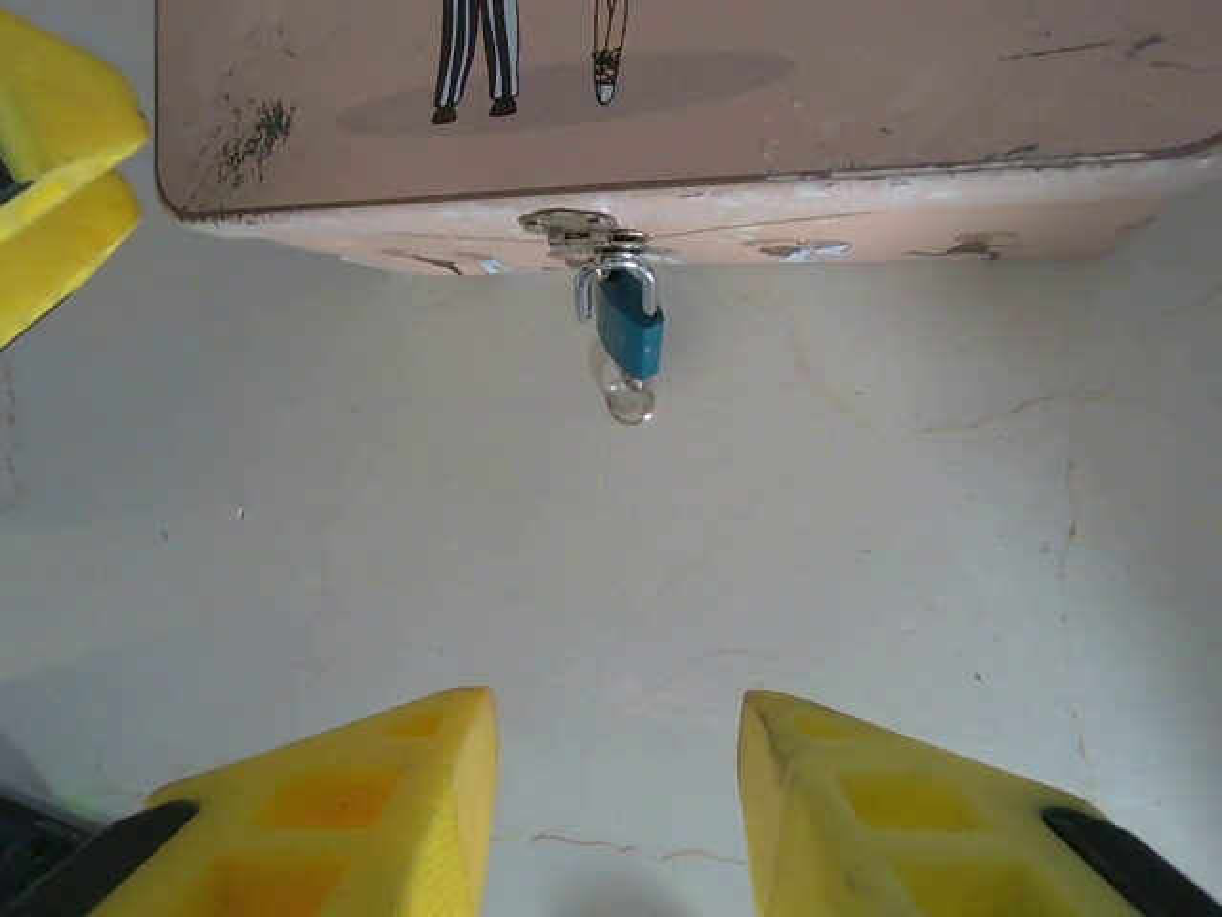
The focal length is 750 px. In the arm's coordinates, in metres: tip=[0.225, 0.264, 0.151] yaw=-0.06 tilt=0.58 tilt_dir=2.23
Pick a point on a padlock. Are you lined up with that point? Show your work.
Padlock: at (627, 331)
Where the gripper would land: (801, 554)
Error right in the image ≈ -0.043 m
Error up in the image ≈ 0.064 m
Image right, in the arm's axes = (cos(yaw), sin(yaw)) = (cos(-0.06), sin(-0.06)) = (0.998, -0.060)
Image up, in the arm's axes = (-sin(yaw), cos(yaw)) = (0.060, 0.998)
Move = error right × image right + error up × image up = -0.043 × (0.998, -0.060) + 0.064 × (0.060, 0.998) = (-0.039, 0.066) m
New position = tip + move = (0.225, 0.264) + (-0.039, 0.066) = (0.186, 0.330) m
Distance to move = √((-0.039)² + 0.066²) = 0.077 m
Lined up (within 0.02 m)? 0.077 ≥ 0.02, so no
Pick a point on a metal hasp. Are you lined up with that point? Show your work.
Metal hasp: at (579, 230)
Where the gripper would land: (801, 554)
Error right in the image ≈ -0.040 m
Error up in the image ≈ 0.082 m
Image right, in the arm's axes = (cos(yaw), sin(yaw)) = (cos(-0.06), sin(-0.06)) = (0.998, -0.060)
Image up, in the arm's axes = (-sin(yaw), cos(yaw)) = (0.060, 0.998)
Move = error right × image right + error up × image up = -0.040 × (0.998, -0.060) + 0.082 × (0.060, 0.998) = (-0.035, 0.084) m
New position = tip + move = (0.225, 0.264) + (-0.035, 0.084) = (0.190, 0.348) m
Distance to move = √((-0.035)² + 0.084²) = 0.091 m
Lined up (within 0.02 m)? 0.091 ≥ 0.02, so no
